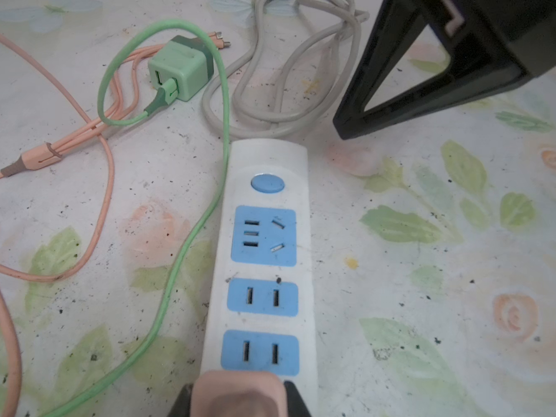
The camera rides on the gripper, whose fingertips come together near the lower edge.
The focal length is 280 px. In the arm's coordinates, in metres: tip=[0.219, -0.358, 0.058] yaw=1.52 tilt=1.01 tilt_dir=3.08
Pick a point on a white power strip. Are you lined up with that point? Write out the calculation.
White power strip: pixel (265, 268)
Going straight down, the gripper lands at: (236, 404)
Gap right in the picture ~ 0.015 m
Gap up in the picture ~ 0.058 m
Picture right, in the arm's axes = (cos(yaw), sin(yaw)) = (cos(1.52), sin(1.52)) = (0.051, 0.999)
Picture up, in the arm's axes = (-sin(yaw), cos(yaw)) = (-0.999, 0.051)
Move = gap right * picture right + gap up * picture up = 0.015 * (0.051, 0.999) + 0.058 * (-0.999, 0.051) = (-0.057, 0.018) m
Goal = tip + move = (0.219, -0.358) + (-0.057, 0.018) = (0.162, -0.340) m
Length of the move = sqrt((-0.057)**2 + 0.018**2) = 0.060 m
Lined up (within 0.02 m)? 0.060 >= 0.02, so no
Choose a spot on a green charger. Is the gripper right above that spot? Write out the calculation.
Green charger: pixel (178, 73)
Going straight down, the gripper lands at: (236, 404)
Gap right in the picture ~ -0.046 m
Gap up in the picture ~ 0.228 m
Picture right, in the arm's axes = (cos(yaw), sin(yaw)) = (cos(1.52), sin(1.52)) = (0.051, 0.999)
Picture up, in the arm's axes = (-sin(yaw), cos(yaw)) = (-0.999, 0.051)
Move = gap right * picture right + gap up * picture up = -0.046 * (0.051, 0.999) + 0.228 * (-0.999, 0.051) = (-0.230, -0.034) m
Goal = tip + move = (0.219, -0.358) + (-0.230, -0.034) = (-0.011, -0.392) m
Length of the move = sqrt((-0.230)**2 + (-0.034)**2) = 0.232 m
Lined up (within 0.02 m)? 0.232 >= 0.02, so no
